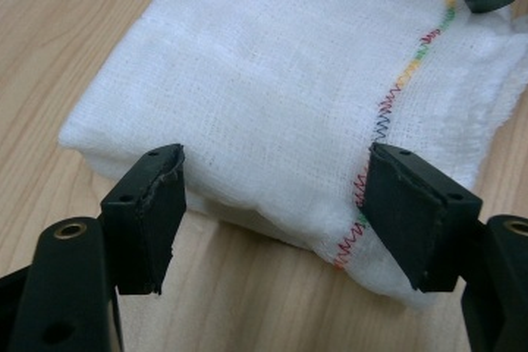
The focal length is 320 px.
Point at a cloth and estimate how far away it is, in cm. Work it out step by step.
Location: (272, 82)
Endpoints: (138, 20), (478, 166)
Apparent size = √((478 - 138)² + (166 - 20)²) = 370 px
Actual size ≈ 12.1 cm
Distance from the camera = focal length · actual size / apparent size = 320 · 12.1 / 370 = 10.5 cm
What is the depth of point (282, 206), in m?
0.098
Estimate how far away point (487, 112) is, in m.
0.093
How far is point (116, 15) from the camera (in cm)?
17.0
